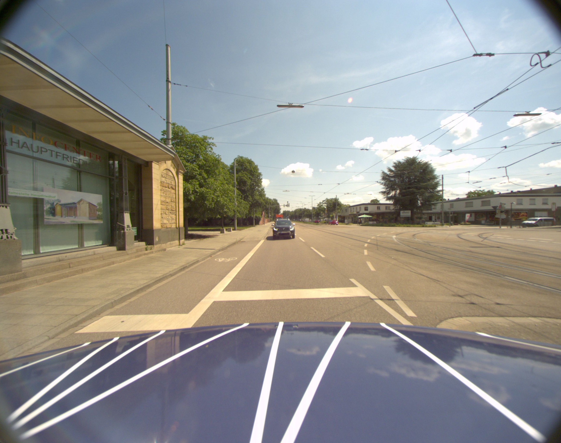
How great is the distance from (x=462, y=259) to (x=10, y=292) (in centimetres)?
1348

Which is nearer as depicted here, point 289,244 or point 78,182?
point 78,182

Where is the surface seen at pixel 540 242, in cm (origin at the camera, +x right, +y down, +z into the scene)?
(1786, 128, 1358)

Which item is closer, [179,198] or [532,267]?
[532,267]

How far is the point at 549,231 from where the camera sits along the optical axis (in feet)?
73.9

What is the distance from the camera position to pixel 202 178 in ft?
49.4

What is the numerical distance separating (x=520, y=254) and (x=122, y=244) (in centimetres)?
1690

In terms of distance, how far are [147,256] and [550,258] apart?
16419mm

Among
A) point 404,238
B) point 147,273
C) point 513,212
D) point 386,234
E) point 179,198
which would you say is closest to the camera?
point 147,273

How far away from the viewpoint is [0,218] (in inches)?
164

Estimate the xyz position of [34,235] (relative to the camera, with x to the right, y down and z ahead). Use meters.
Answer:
(-6.62, 0.32, 5.28)

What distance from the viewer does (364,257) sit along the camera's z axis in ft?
27.3

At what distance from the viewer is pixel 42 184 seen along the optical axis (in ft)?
17.8

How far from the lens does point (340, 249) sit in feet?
34.0

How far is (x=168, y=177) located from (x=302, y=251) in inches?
318

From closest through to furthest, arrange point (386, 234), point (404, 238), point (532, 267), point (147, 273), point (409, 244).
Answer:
point (147, 273) → point (532, 267) → point (409, 244) → point (404, 238) → point (386, 234)

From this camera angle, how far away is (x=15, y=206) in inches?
192

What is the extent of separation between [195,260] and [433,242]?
595 inches

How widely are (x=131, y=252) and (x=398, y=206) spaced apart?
66211mm

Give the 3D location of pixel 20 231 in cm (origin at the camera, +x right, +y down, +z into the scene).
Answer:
(-659, 19, 497)

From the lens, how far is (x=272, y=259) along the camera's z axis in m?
8.44

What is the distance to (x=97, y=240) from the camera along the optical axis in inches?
280
